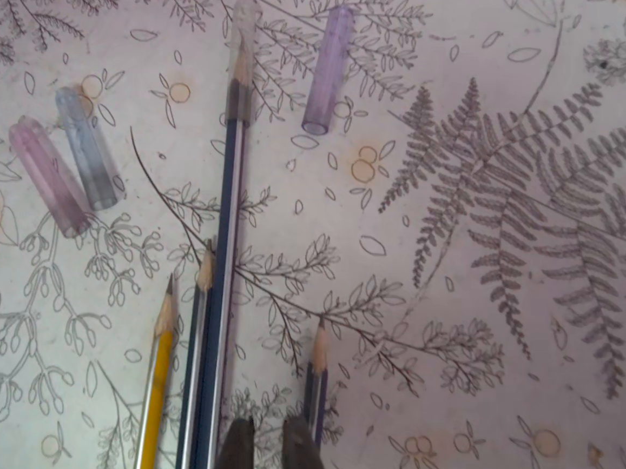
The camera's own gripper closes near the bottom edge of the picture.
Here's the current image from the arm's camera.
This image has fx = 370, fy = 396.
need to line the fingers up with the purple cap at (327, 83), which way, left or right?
Right.
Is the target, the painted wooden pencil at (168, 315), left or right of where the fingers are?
Left.
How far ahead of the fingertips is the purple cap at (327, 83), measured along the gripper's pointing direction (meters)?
0.082 m.
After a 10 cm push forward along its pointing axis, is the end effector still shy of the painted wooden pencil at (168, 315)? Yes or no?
No.
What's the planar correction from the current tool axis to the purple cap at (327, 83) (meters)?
Right: 0.022 m / up: 0.075 m.
